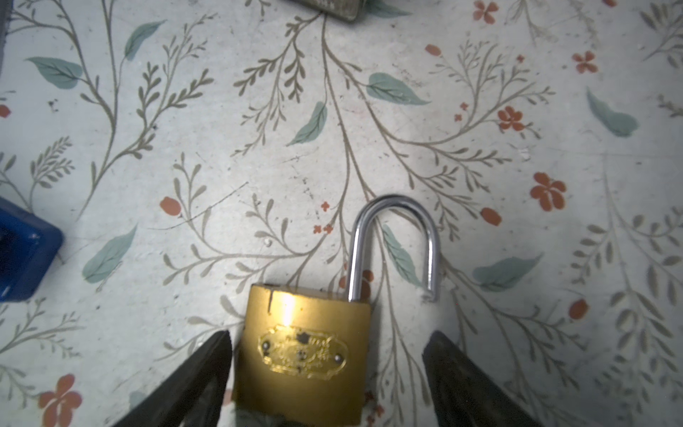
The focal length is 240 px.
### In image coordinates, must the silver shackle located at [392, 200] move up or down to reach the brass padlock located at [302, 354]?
down

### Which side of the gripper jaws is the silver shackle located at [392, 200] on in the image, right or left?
right

